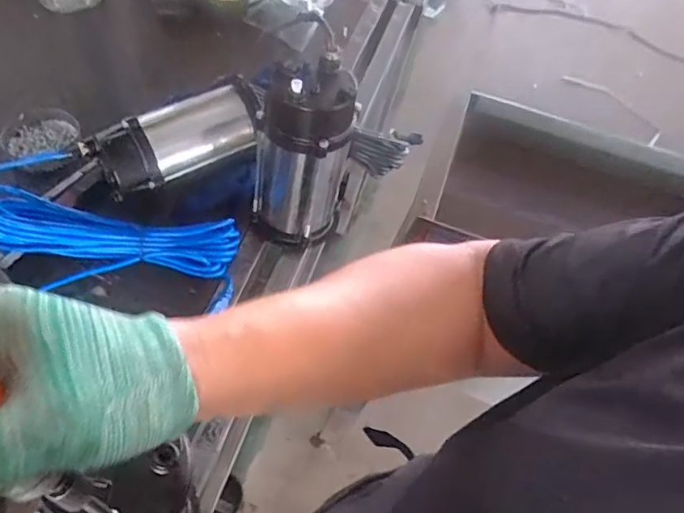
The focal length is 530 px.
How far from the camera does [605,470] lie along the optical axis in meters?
0.22

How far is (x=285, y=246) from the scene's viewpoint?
2.739 ft

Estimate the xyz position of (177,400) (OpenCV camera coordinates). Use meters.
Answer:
(-0.073, 0.064, 0.223)

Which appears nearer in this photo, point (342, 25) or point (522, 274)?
point (522, 274)

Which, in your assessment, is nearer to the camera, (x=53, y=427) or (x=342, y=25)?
(x=53, y=427)

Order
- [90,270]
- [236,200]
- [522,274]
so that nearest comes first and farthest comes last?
[522,274] < [90,270] < [236,200]

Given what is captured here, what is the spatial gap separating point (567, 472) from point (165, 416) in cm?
17.1

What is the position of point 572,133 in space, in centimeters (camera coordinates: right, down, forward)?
(45.1, -24.6, 118.3)

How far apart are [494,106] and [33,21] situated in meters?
0.99

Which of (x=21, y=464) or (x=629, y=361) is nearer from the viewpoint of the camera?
(x=21, y=464)

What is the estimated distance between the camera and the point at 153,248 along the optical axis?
747 mm

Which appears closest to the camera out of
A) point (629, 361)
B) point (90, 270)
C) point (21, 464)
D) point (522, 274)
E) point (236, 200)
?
point (21, 464)

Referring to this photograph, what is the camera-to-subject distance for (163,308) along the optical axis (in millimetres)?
763

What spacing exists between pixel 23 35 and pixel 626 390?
4.202 feet

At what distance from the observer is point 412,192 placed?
179.2 cm

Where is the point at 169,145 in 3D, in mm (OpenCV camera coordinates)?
(-274, -173, 806)

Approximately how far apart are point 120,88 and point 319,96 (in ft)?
2.02

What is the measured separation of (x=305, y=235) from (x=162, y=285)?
0.23 meters

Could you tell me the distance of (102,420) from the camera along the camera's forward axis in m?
0.19

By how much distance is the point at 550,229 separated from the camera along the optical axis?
132.0 centimetres

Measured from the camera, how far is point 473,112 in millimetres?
1173

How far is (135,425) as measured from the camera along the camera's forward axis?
0.676 ft

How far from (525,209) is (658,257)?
1.06 metres
